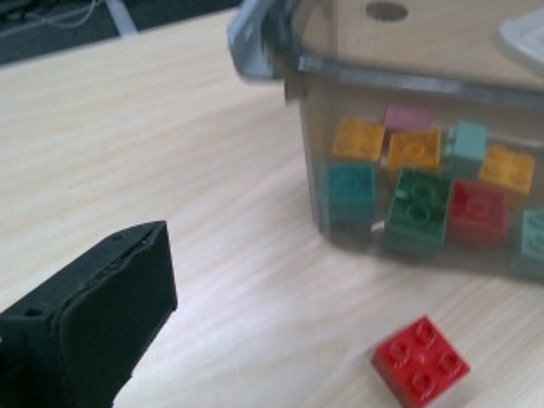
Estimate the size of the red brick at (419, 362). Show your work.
Physical size ≈ 3.4 cm
Opposite edges: (390, 386), (447, 340)
Size in pixels = sqrt((447 - 390)^2 + (386 - 340)^2) = 73 px
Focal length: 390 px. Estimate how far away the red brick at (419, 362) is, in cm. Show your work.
Distance from the camera = focal length * physical size / size in pixels = 390 * 3.4 / 73 = 18.2 cm
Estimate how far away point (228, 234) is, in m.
0.240
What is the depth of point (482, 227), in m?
0.188
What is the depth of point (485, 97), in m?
0.118
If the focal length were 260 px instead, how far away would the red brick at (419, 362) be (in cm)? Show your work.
Distance from the camera = focal length * physical size / size in pixels = 260 * 3.4 / 73 = 12.1 cm
